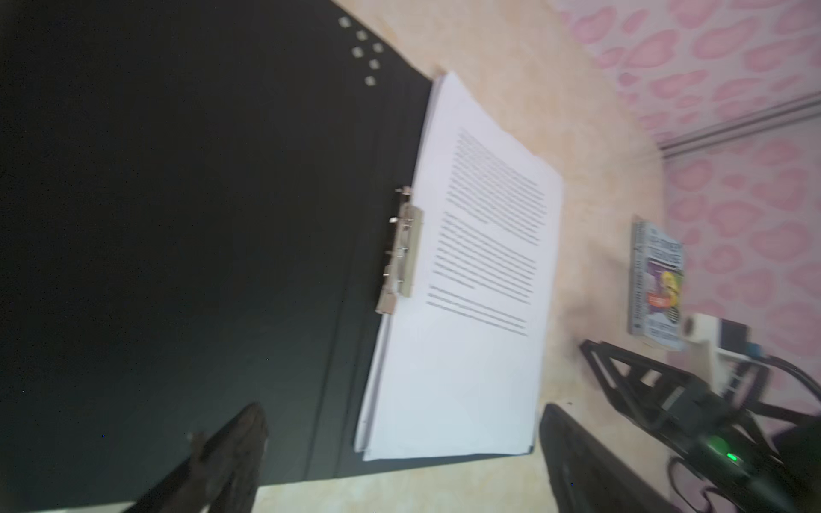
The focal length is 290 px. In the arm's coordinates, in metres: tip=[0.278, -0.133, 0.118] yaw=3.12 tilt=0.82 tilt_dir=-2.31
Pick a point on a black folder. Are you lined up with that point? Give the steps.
Black folder: pixel (212, 131)
Where the gripper would land if lowered straight down: (297, 360)
Error right in the image ≈ -0.053 m
Error up in the image ≈ 0.128 m
Image right, in the arm's axes = (cos(yaw), sin(yaw)) = (cos(3.12), sin(3.12)) = (-1.000, 0.022)
Image up, in the arm's axes = (-sin(yaw), cos(yaw)) = (-0.022, -1.000)
Move = error right · image right + error up · image up = -0.053 · (-1.000, 0.022) + 0.128 · (-0.022, -1.000) = (0.050, -0.129) m
Goal = tip + move = (0.278, -0.133) + (0.050, -0.129) = (0.328, -0.262) m
Length of the move = √(0.050² + (-0.129)²) = 0.138 m
Lined up (within 0.02 m)? 0.138 ≥ 0.02, so no
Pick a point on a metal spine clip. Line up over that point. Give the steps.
Metal spine clip: pixel (397, 275)
Where the gripper would land if lowered straight down: (297, 360)
Error right in the image ≈ 0.076 m
Error up in the image ≈ 0.053 m
Image right, in the arm's axes = (cos(yaw), sin(yaw)) = (cos(3.12), sin(3.12)) = (-1.000, 0.022)
Image up, in the arm's axes = (-sin(yaw), cos(yaw)) = (-0.022, -1.000)
Move = error right · image right + error up · image up = 0.076 · (-1.000, 0.022) + 0.053 · (-0.022, -1.000) = (-0.077, -0.051) m
Goal = tip + move = (0.278, -0.133) + (-0.077, -0.051) = (0.201, -0.184) m
Length of the move = √((-0.077)² + (-0.051)²) = 0.092 m
Already lined up (within 0.02 m)? 0.092 ≥ 0.02, so no
